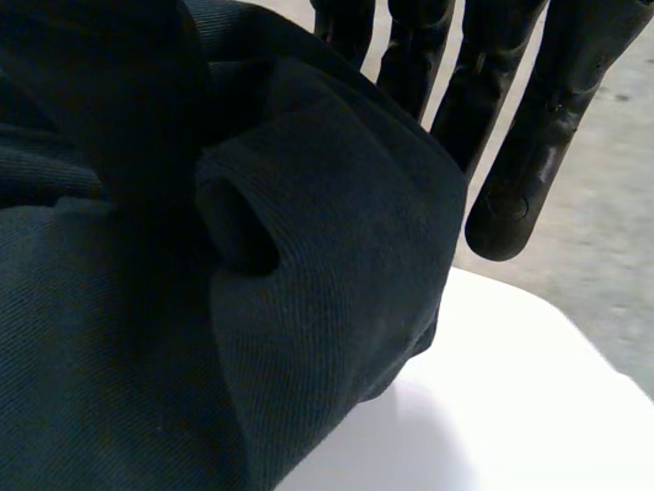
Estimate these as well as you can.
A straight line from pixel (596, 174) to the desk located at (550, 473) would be three hundred sixty-four millimetres long.
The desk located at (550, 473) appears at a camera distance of one hundred ninety-three millimetres.
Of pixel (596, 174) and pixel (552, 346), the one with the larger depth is pixel (596, 174).
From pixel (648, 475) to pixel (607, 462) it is nineteen millimetres.
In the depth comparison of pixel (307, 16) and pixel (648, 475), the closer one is pixel (648, 475).
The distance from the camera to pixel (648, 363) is five hundred five millimetres.
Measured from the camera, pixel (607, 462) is two hundred twelve millimetres away.
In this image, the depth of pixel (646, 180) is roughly four hundred sixty-one millimetres.
